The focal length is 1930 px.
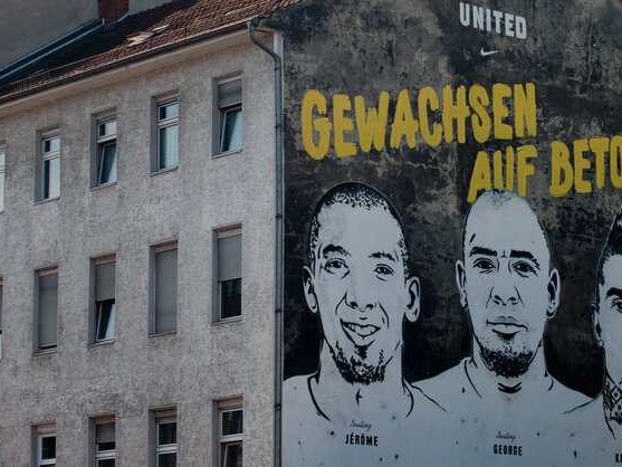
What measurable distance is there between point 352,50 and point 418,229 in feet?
11.6

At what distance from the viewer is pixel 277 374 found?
1316 inches

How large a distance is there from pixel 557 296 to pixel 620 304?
194cm

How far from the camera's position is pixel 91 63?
3957cm

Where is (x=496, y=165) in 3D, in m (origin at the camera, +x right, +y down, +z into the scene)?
(3.60, -1.31, 37.52)

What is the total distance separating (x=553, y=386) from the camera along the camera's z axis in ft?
123

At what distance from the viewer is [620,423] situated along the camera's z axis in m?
38.7

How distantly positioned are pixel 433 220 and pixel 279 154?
370cm

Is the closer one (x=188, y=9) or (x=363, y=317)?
(x=363, y=317)

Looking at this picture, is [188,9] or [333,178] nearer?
[333,178]

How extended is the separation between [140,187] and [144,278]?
71.1 inches

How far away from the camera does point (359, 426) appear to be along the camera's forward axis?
34.2 meters

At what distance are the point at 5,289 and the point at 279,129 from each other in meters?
8.60

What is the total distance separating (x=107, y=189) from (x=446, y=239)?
6744 mm

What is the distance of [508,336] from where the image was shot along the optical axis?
121 feet

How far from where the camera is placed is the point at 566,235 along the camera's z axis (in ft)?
127

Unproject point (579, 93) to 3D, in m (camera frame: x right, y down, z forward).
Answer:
(5.46, -2.86, 39.38)

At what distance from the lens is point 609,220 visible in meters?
39.6

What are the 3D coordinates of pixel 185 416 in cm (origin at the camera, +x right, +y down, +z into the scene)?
(-228, 333, 3517)

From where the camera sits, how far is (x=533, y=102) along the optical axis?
126 ft

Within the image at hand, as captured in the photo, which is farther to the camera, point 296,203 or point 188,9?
point 188,9
